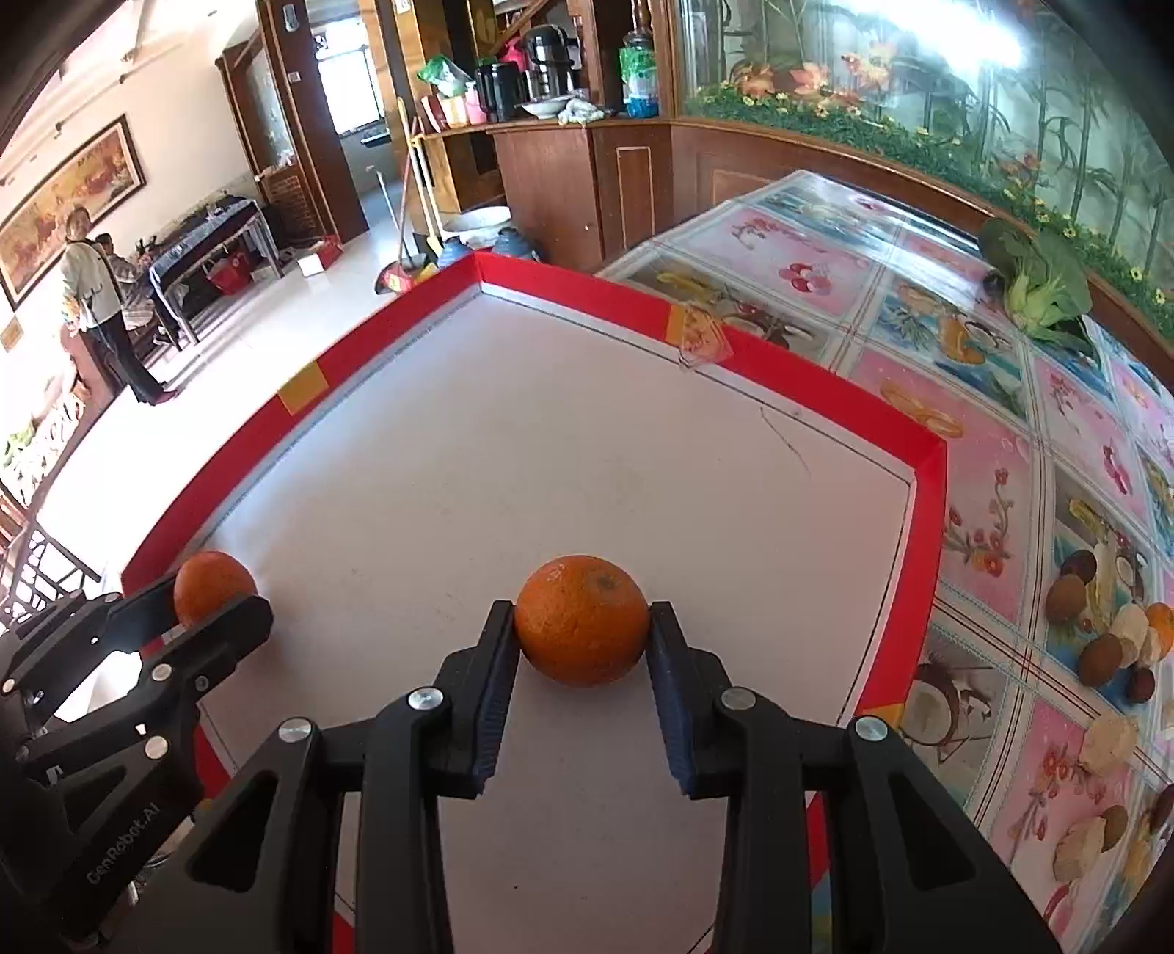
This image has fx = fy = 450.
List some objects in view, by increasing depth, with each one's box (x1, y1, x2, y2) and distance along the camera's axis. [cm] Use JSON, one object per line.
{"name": "red box", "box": [298, 235, 343, 277], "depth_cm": 236.4}
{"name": "red box", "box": [208, 252, 252, 295], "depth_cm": 240.9}

